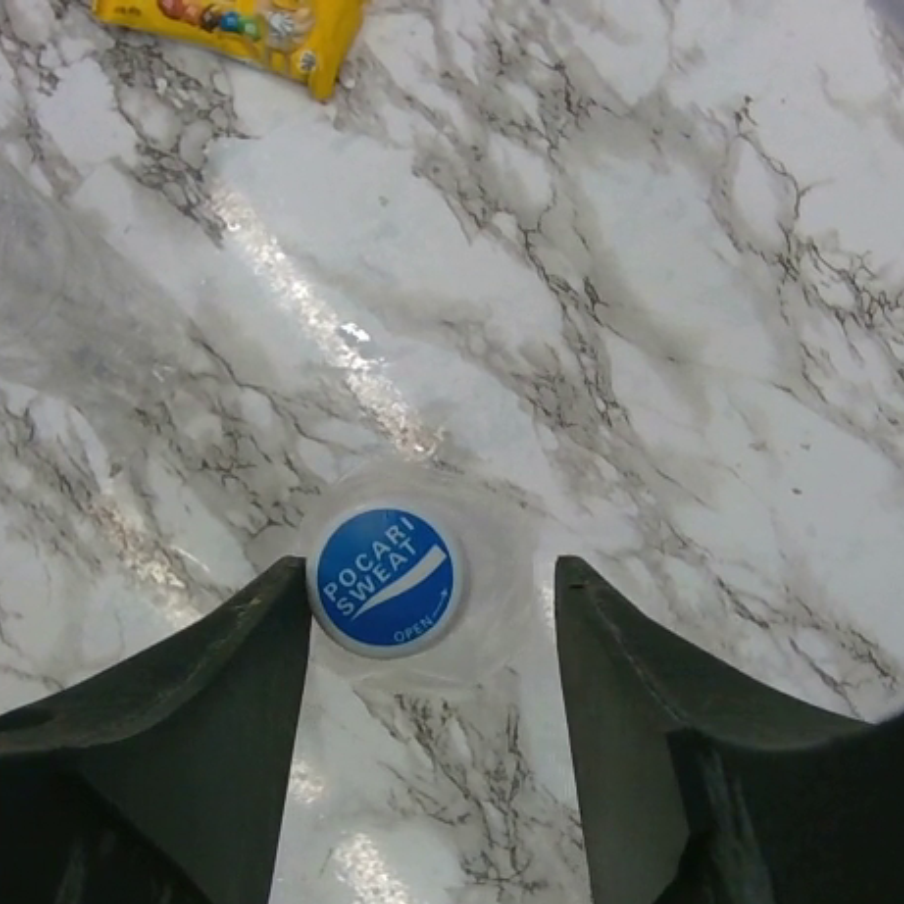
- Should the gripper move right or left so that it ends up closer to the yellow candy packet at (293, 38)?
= left
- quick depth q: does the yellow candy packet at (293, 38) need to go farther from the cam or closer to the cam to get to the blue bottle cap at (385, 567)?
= closer
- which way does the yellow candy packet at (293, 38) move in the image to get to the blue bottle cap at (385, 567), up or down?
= down
